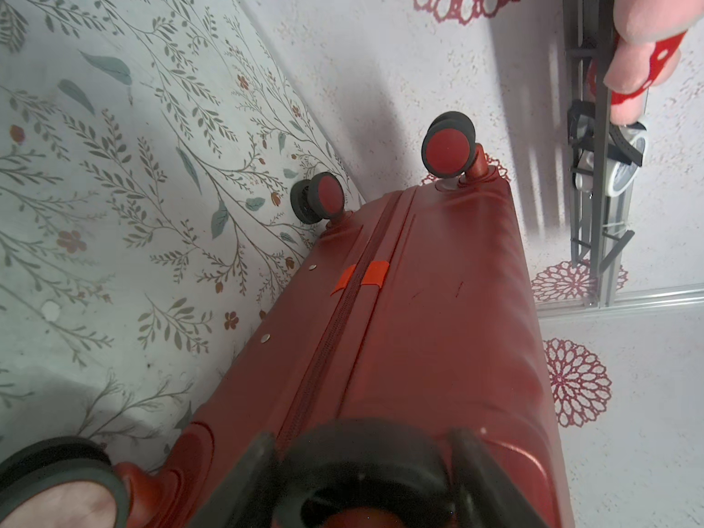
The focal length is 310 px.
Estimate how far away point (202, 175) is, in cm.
28.6
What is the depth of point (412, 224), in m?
0.32
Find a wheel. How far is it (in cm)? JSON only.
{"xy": [449, 140], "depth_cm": 33.2}
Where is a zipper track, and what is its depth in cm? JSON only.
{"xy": [349, 300], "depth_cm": 25.5}
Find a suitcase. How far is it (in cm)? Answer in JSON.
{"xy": [437, 321], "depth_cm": 19.1}
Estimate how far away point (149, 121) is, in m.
0.25
